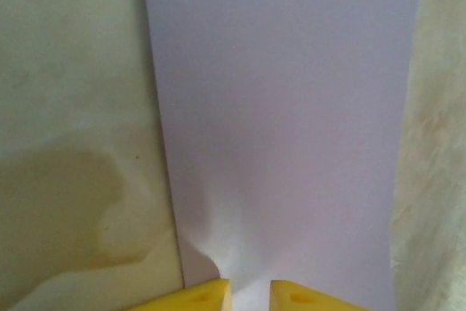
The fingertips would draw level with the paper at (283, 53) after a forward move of 1.8 centimeters.
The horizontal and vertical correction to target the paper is 0.8 centimeters right and 6.0 centimeters up.
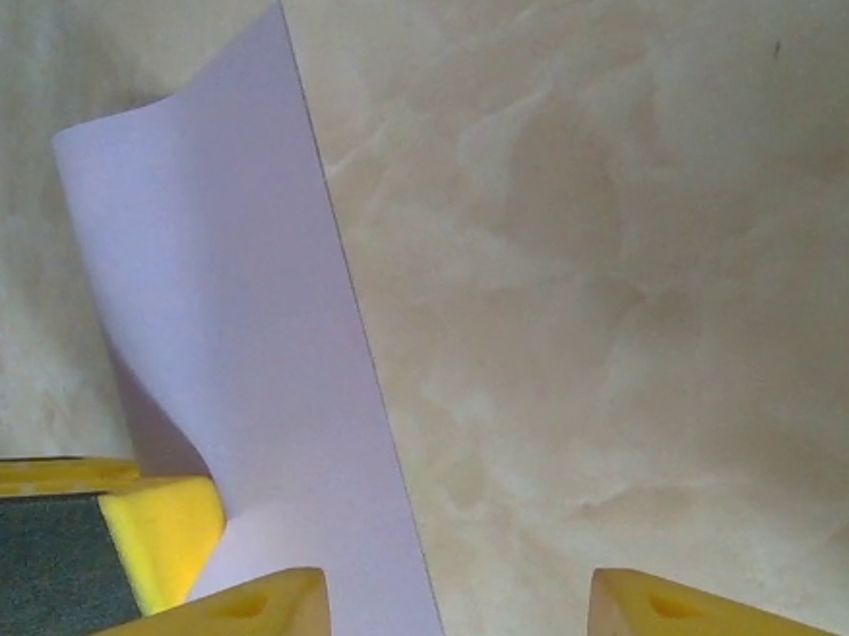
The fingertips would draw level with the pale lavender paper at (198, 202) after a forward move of 11.9 centimeters.
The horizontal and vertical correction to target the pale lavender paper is 6.6 centimeters left and 1.5 centimeters up.
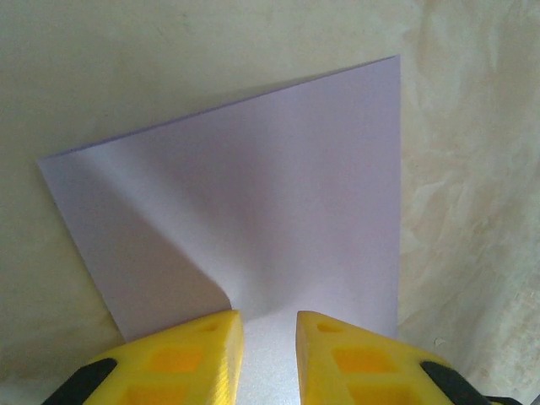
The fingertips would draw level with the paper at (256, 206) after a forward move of 0.7 centimeters.
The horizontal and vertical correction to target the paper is 0.3 centimeters left and 3.4 centimeters up.
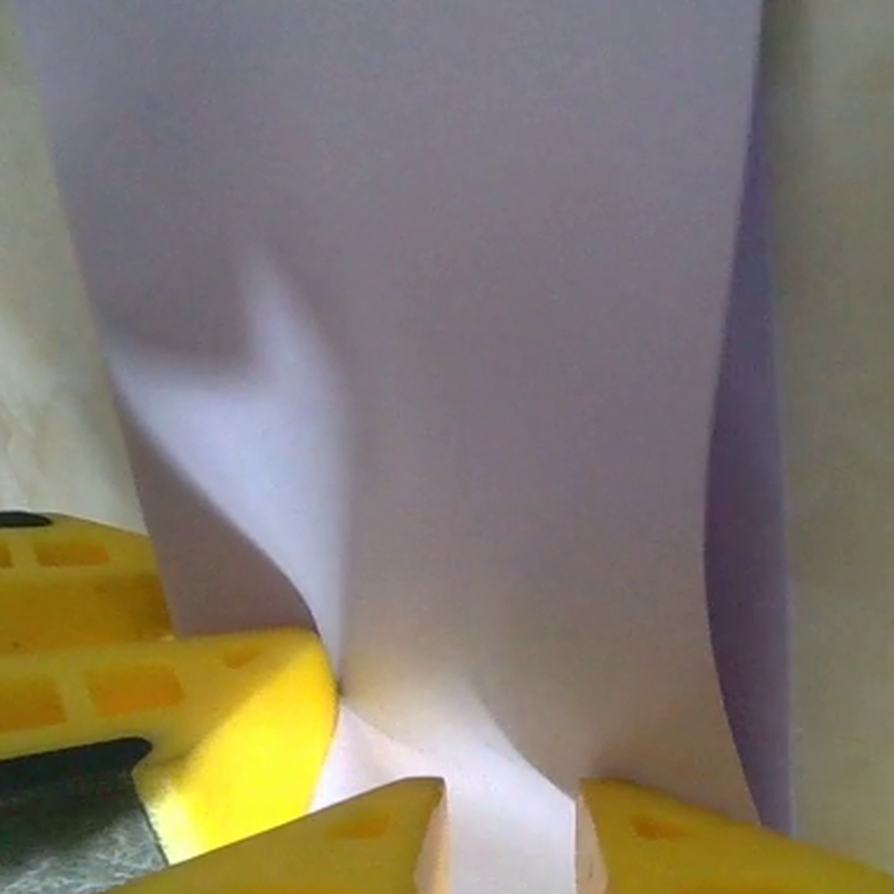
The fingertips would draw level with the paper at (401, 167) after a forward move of 3.0 centimeters.
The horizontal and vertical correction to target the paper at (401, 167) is 1.1 centimeters left and 6.0 centimeters up.
